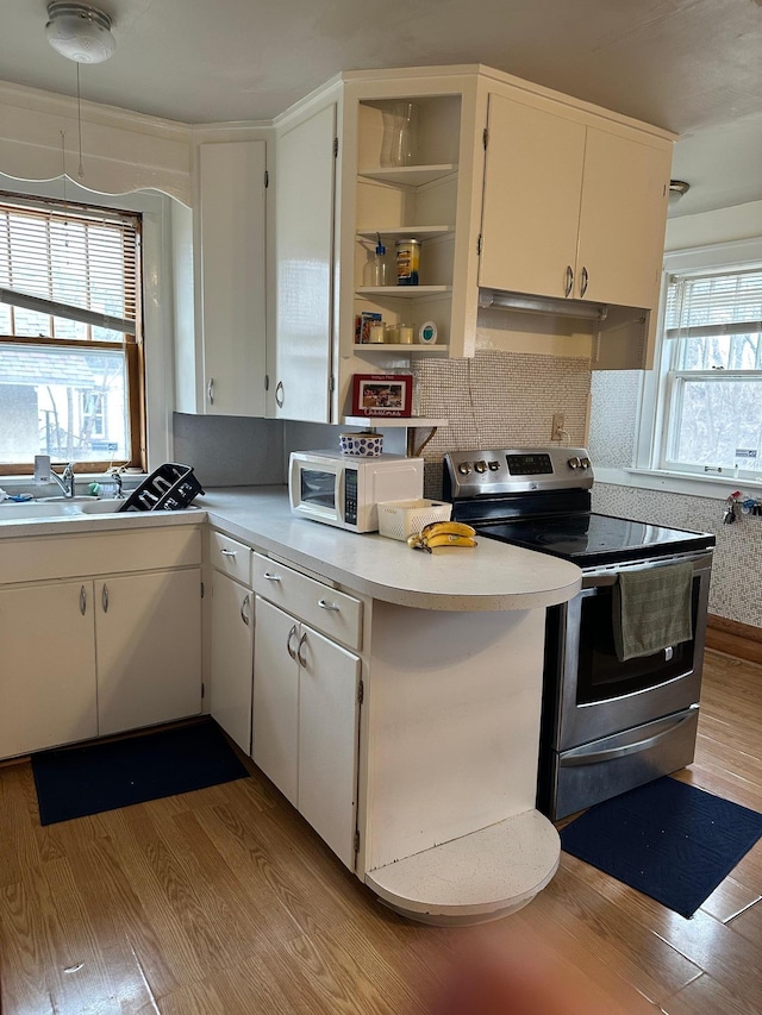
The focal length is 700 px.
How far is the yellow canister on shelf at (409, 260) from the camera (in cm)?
237.9
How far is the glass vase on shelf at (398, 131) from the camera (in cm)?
243.8
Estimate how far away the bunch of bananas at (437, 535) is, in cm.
208.8
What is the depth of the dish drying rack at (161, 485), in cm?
283.6
